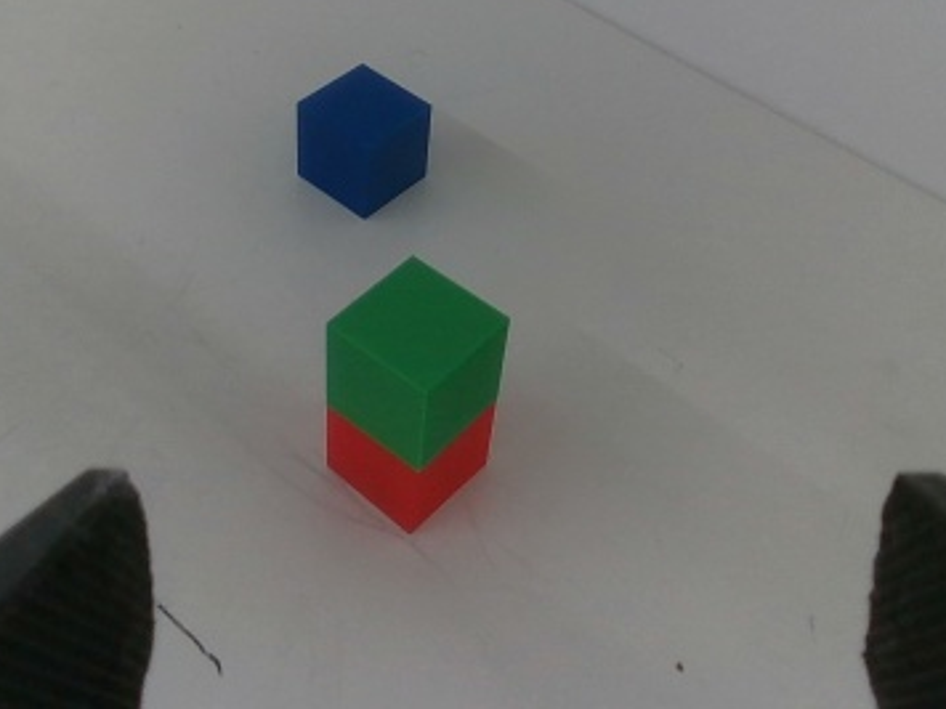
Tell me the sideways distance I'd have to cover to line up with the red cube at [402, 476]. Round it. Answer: 3 centimeters to the left
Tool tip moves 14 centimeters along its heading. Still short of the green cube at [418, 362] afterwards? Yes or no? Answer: Yes
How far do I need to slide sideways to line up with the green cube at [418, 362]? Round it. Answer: 2 centimeters to the left
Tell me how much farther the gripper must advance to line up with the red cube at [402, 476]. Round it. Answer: 31 centimeters
